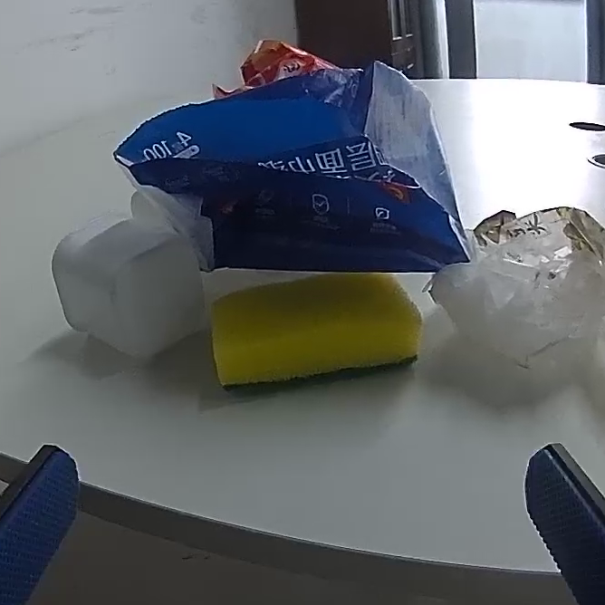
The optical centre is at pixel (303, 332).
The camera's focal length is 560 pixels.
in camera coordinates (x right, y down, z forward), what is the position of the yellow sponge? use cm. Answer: [1.1, 1.2, 24.0]
